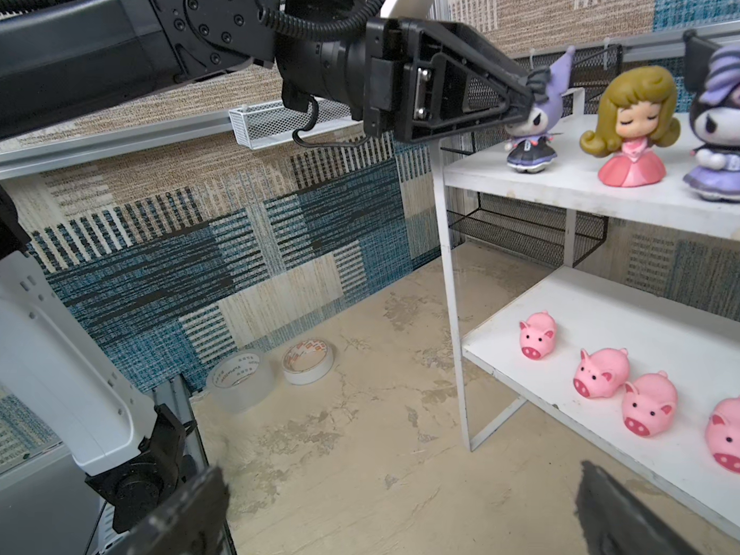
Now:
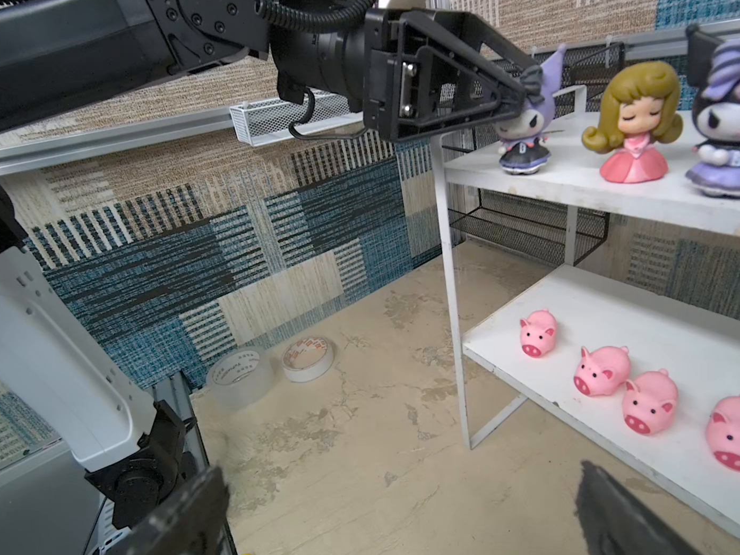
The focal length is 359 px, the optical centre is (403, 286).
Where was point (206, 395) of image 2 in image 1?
[206, 398]
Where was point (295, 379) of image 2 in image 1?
[295, 382]
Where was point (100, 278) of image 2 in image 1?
[99, 281]
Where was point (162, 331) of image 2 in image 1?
[162, 334]
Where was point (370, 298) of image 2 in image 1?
[370, 300]
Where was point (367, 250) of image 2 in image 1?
[367, 252]
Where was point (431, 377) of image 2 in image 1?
[431, 379]
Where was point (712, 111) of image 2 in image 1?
[709, 116]
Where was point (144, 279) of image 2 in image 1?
[144, 282]
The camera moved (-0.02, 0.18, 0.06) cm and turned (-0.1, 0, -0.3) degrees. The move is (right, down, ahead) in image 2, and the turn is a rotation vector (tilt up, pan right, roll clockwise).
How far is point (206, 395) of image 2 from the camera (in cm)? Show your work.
Same point in image 1: (206, 398)
Lens distortion: small
Without the rotation = (206, 398) rotated by (0.1, 0, 0.3) degrees = (206, 396)
Parallax in y = 396 − 395 = 1 px, too small to triangulate
Depth by eye ≈ 63.1 cm
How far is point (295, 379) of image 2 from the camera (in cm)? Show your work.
Same point in image 1: (295, 382)
Lens distortion: small
Without the rotation = (295, 382) rotated by (0.1, 0, 0.3) degrees = (295, 381)
Parallax in y = 381 − 379 = 2 px, too small to triangulate
Depth by eye ≈ 61.7 cm
